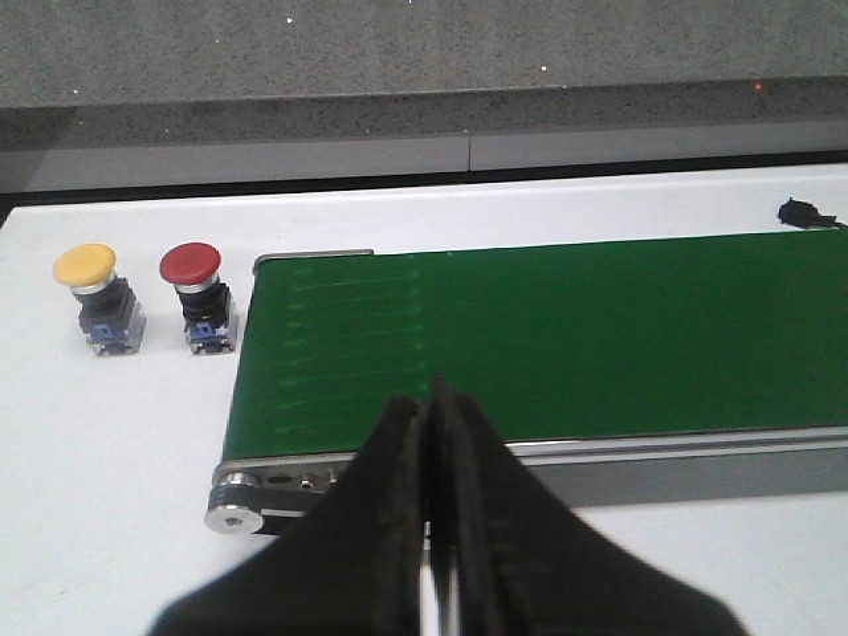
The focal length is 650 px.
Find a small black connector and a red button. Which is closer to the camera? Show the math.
Small black connector: at (802, 215), depth ≈ 55.1 cm
Red button: at (190, 264), depth ≈ 42.2 cm
Comparison: 42.2 < 55.1
Answer: red button
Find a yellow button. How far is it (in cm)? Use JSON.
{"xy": [84, 265], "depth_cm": 42.1}
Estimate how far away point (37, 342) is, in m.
0.47
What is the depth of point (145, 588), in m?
0.35
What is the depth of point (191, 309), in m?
0.44
